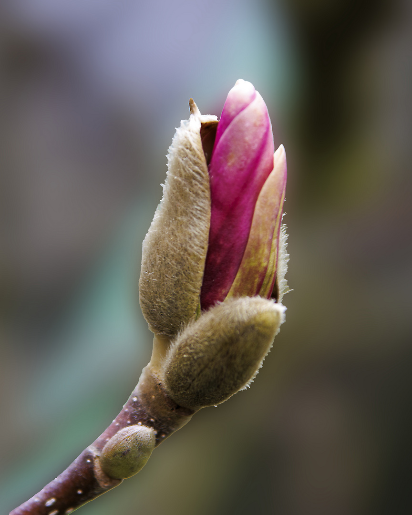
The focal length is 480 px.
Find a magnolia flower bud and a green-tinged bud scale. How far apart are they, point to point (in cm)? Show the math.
Magnolia flower bud: at (215, 216), depth ≈ 6.7 cm
Green-tinged bud scale: at (221, 352), depth ≈ 6.5 cm
Gap in the image plane ≈ 1.8 cm
Depth gap = 6.7 - 6.5 = 0.2 cm
Straight-line distance = √(gap in the image plane² + depth gap²) = √(1.8² + 0.2²) = 1.8 cm
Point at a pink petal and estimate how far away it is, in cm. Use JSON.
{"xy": [236, 186], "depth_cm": 6.6}
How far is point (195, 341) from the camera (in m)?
0.07
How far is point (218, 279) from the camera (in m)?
0.07
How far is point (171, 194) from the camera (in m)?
0.07
